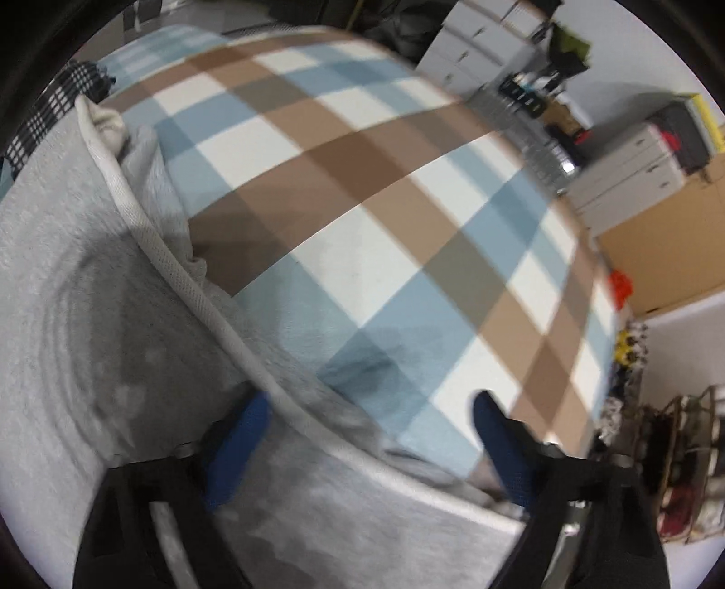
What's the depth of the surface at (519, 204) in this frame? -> 10.8 in from the camera.
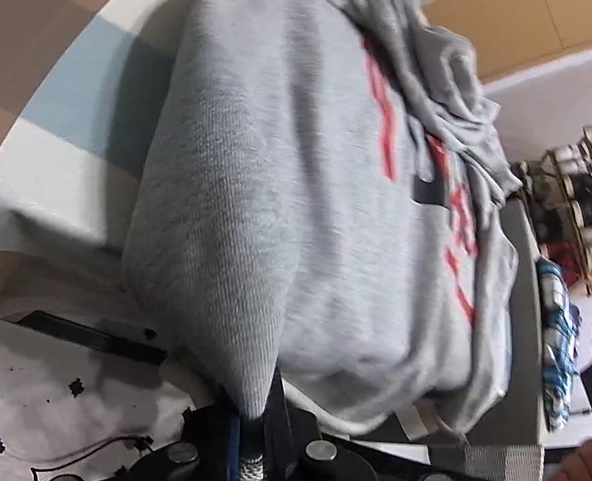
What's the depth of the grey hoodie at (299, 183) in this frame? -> 6.8 in from the camera.
